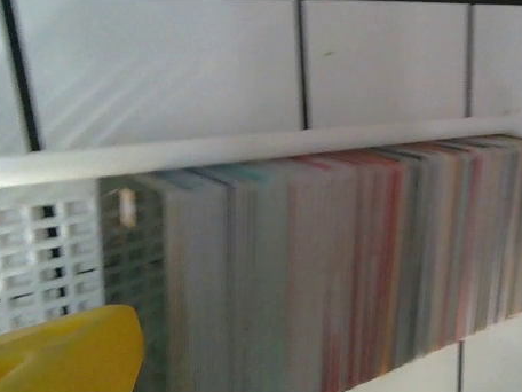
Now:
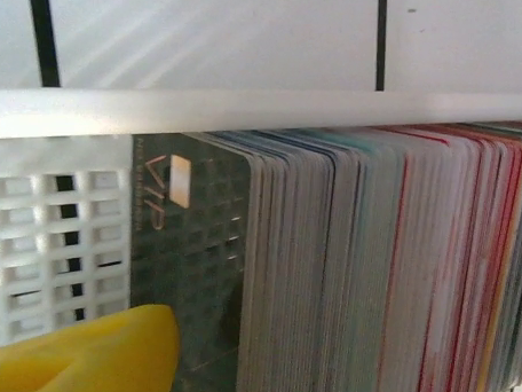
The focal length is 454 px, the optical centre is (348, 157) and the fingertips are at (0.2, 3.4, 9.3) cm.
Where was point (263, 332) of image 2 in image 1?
[184, 317]
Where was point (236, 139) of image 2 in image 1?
[168, 176]
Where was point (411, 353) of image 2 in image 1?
[315, 331]
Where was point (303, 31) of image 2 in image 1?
[233, 80]
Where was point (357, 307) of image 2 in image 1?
[263, 297]
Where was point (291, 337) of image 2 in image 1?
[207, 320]
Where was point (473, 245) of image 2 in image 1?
[362, 247]
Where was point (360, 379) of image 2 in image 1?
[271, 352]
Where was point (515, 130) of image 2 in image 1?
[406, 151]
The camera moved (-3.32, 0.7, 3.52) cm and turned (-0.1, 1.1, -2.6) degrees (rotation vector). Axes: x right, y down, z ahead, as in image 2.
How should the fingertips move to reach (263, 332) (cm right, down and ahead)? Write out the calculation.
In image 1: (184, 317)
Lens distortion: small
Corrected for the turn = (184, 317) rotated by (0.1, -1.1, 2.6) degrees = (167, 309)
Parallax in x = 167 − 263 = -96 px
Pixels from centre = 167 − 348 = -181 px
Depth = (focal length × move right − pixels from centre × move ahead) / parallax = (454 × (-3.32) − (-181) × 3.52) / (-96) = (-1507.28 − (-637.12)) / (-96) = -870.16 / (-96) = 9.1 cm
Right of the camera = (x − centre x) × depth / focal length = (263 − 348) × 9.1 / 454 = -1.7 cm
Down from the camera = (y − centre y) × depth / focal length = (332 − 157) × 9.1 / 454 = 3.5 cm
From the fingertips = (right, down, depth) − fingertips = (-1.7, 3.5, 9.1) − (0.2, 3.4, 9.3) = (-1.9, 0.1, -0.2) cm
Between the fingers? yes
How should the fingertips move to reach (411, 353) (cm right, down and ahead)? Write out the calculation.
In image 1: (315, 331)
Lens distortion: small
Corrected for the turn = (315, 331) rotated by (0.1, -1.1, 2.6) degrees = (298, 329)
Parallax in x = 298 − 411 = -113 px
Pixels from centre = 298 − 348 = -50 px
Depth = (focal length × move right − pixels from centre × move ahead) / parallax = (454 × (-3.32) − (-50) × 3.52) / (-113) = (-1507.28 − (-176)) / (-113) = -1331.28 / (-113) = 11.8 cm
Right of the camera = (x − centre x) × depth / focal length = (411 − 348) × 11.8 / 454 = 1.6 cm
Down from the camera = (y − centre y) × depth / focal length = (353 − 157) × 11.8 / 454 = 5.1 cm
From the fingertips = (right, down, depth) − fingertips = (1.6, 5.1, 11.8) − (0.2, 3.4, 9.3) = (1.4, 1.7, 2.5) cm
Between the fingers? no
